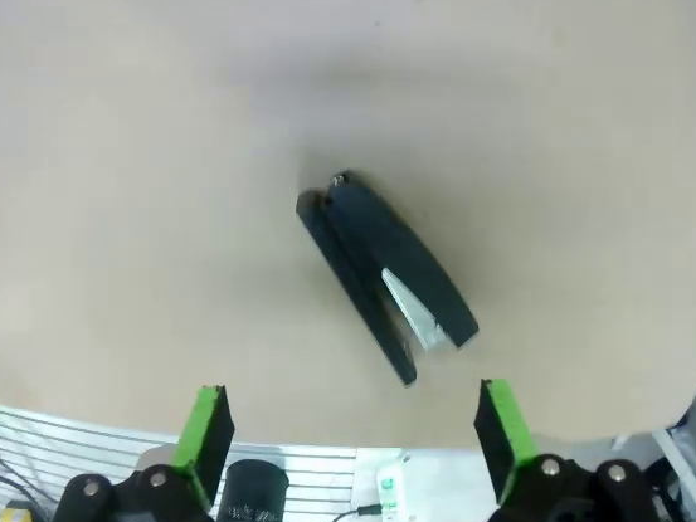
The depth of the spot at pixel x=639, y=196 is 24.3 cm.
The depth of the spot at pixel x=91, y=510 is 7.5 cm.
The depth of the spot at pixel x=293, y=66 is 21.2 cm.
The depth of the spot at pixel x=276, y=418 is 29.7 cm.
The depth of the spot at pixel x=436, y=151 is 23.1 cm.
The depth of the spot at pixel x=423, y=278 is 22.7 cm.
